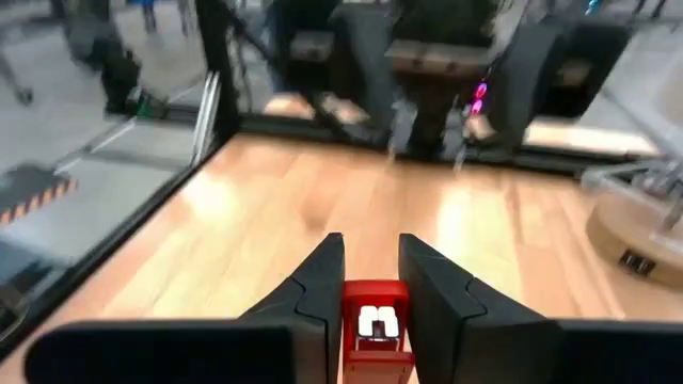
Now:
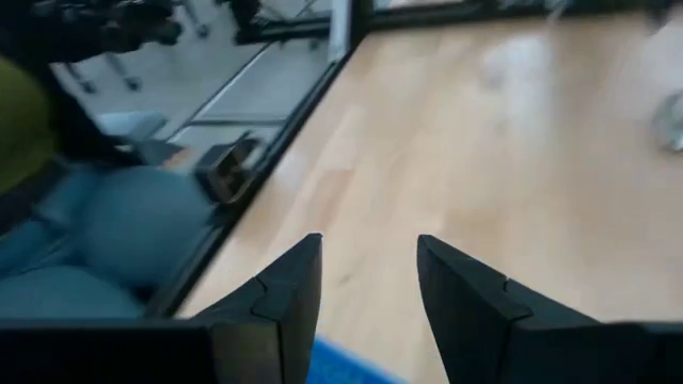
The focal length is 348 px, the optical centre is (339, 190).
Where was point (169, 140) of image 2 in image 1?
[53, 168]
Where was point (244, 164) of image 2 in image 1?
[19, 303]
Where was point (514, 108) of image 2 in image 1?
hidden
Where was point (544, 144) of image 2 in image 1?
hidden
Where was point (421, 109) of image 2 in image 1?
[242, 243]
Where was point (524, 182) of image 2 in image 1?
hidden
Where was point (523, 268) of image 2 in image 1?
out of view
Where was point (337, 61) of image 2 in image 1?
[194, 163]
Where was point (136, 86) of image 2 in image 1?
[30, 99]
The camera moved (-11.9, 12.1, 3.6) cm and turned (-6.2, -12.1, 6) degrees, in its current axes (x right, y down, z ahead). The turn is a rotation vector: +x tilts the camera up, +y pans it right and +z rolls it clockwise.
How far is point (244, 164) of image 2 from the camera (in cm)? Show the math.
Match in image 1: (19, 303)
Lens distortion: small
Corrected for the turn = (19, 303) rotated by (6.2, 12.1, -6) degrees = (150, 273)
Disparity in y = 273 - 164 = 109 px
Pixels from centre = 273 - 190 = 83 px
Depth = (focal length · move down - pixels from centre · move ahead) / disparity = (348 · 12.1 - 83 · 3.6) / 109 = (4210.8 - 298.8) / 109 = 3912 / 109 = 35.9 cm
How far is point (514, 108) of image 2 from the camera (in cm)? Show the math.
Match in image 1: hidden, so can't triangulate
Estimated depth ≈ 37.1 cm
